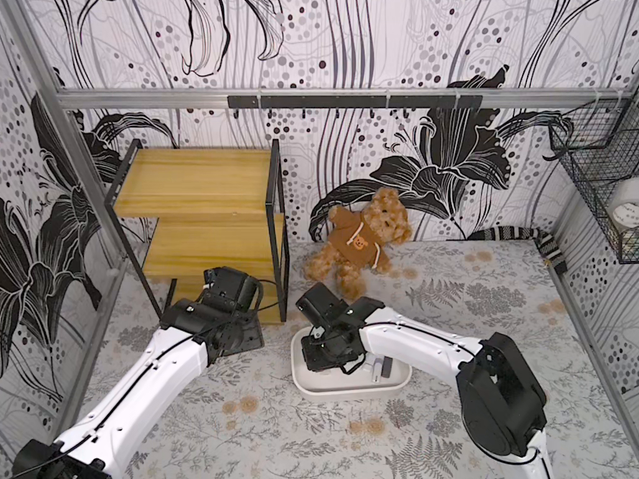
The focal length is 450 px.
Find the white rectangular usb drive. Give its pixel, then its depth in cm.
(383, 446), 88.5 cm
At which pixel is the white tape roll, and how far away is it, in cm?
(638, 199), 72.9 cm
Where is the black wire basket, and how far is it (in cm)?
(634, 160), 91.7 cm
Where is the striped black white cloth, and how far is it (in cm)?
(547, 244), 123.1 cm
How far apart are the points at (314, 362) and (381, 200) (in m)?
0.490
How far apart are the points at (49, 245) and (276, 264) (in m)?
0.483
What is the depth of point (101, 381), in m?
0.989
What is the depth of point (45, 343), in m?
0.939
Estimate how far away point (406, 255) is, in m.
1.215
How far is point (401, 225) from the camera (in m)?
1.134
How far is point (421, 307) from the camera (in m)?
1.102
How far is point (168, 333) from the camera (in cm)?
54.9
